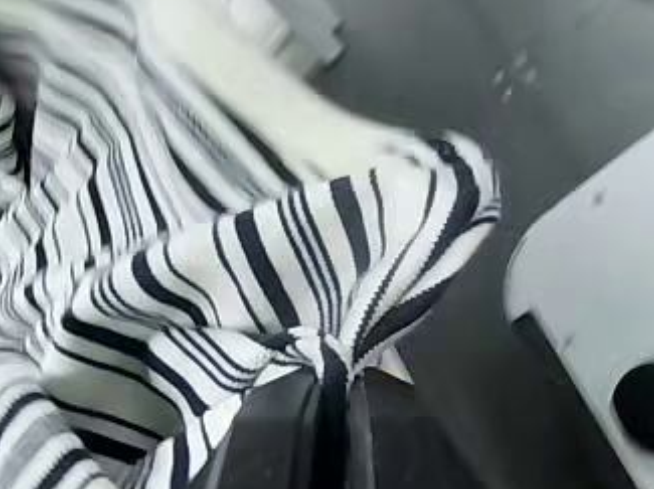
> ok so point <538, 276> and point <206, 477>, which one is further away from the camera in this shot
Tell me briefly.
Looks like point <538, 276>.
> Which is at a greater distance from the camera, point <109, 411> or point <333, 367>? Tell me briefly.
Looks like point <109, 411>.
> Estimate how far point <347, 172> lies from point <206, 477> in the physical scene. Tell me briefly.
Around 6.8 cm.
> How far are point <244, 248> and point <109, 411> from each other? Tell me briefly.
Roughly 5.3 cm in a straight line.
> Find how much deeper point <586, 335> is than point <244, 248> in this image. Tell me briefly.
Estimated 47.1 cm.
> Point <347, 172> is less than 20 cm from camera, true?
yes
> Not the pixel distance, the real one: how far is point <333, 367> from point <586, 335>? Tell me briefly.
Looks like 57.7 cm.
